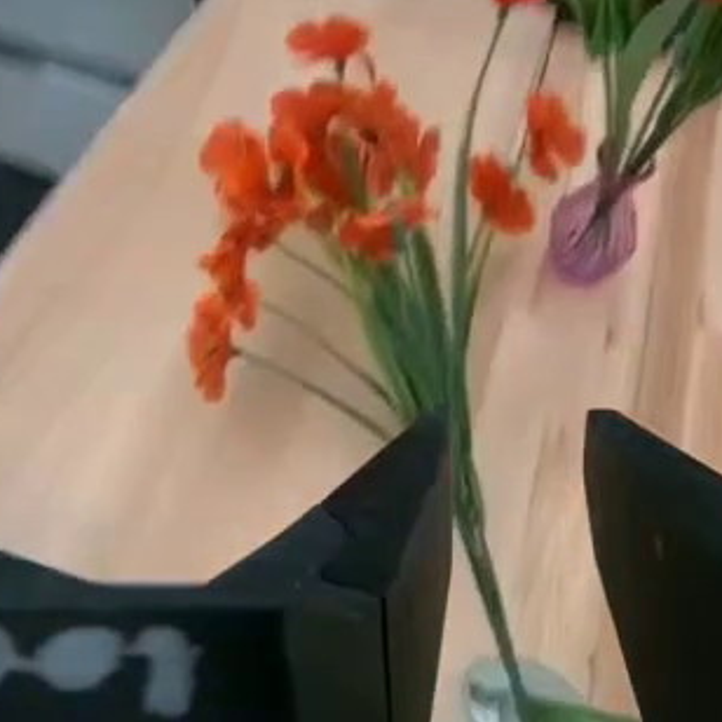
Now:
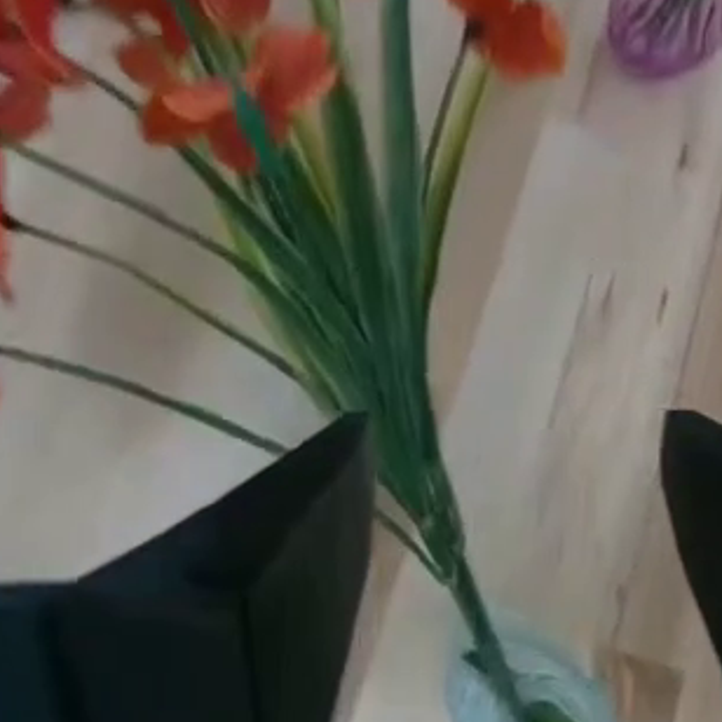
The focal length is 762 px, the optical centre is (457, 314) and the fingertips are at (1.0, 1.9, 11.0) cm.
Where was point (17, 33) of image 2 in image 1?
[275, 196]
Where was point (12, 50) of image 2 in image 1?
[274, 203]
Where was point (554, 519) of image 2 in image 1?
[535, 603]
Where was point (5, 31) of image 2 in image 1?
[271, 195]
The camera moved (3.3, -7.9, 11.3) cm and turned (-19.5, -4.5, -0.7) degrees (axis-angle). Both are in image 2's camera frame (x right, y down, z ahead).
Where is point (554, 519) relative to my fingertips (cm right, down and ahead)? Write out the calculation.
Same point in image 1: (535, 603)
Lens distortion: small
Corrected for the turn = (535, 603) rotated by (19.5, 4.5, 0.7) degrees = (588, 334)
Parallax in y = 334 − 519 = -185 px
Pixels from centre = 334 − 314 = 20 px
Depth = (focal length × move down − pixels from centre × move ahead) ÷ parallax = (762 × (-7.9) − 20 × 11.3) ÷ (-185) = (-6019.8 − 226) ÷ (-185) = -6245.8 ÷ (-185) = 33.8 cm
Right of the camera = (x − centre x) × depth ÷ focal length = (554 − 457) × 33.8 ÷ 762 = 4.3 cm
Down from the camera = (y − centre y) × depth ÷ focal length = (519 − 314) × 33.8 ÷ 762 = 9.1 cm
From the fingertips = (right, down, depth) − fingertips = (4.3, 9.1, 33.8) − (1.0, 1.9, 11.0) = (3.3, 7.2, 22.8) cm
Between the fingers? no
